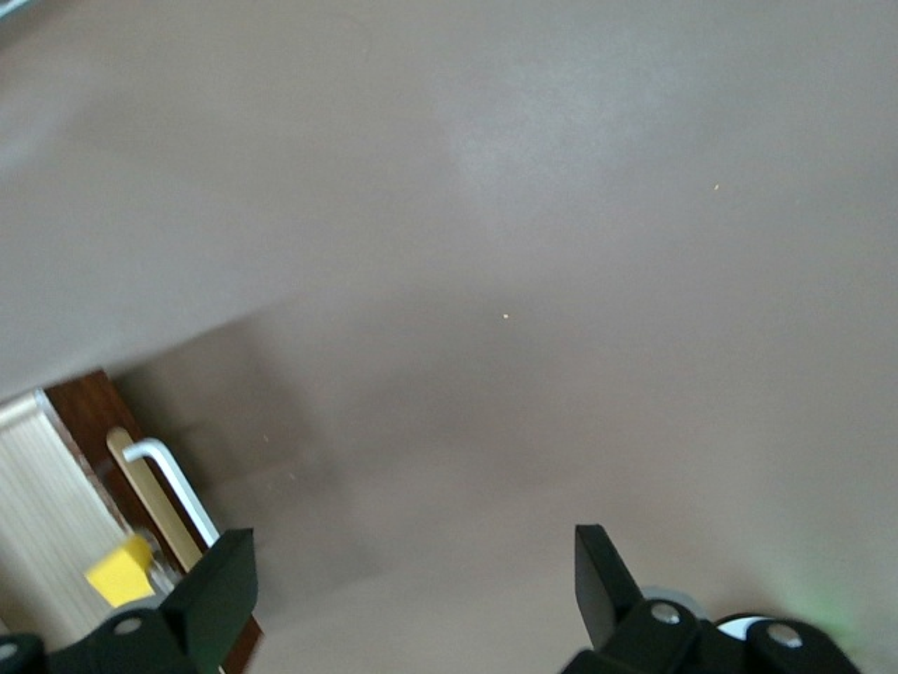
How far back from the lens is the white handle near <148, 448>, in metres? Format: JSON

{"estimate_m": 0.480}

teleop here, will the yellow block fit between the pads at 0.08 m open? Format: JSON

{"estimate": true}

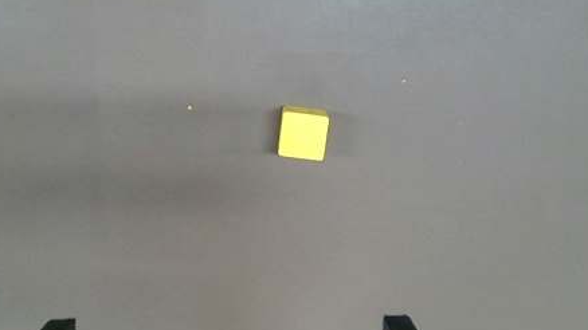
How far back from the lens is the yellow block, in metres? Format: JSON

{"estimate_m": 0.558}

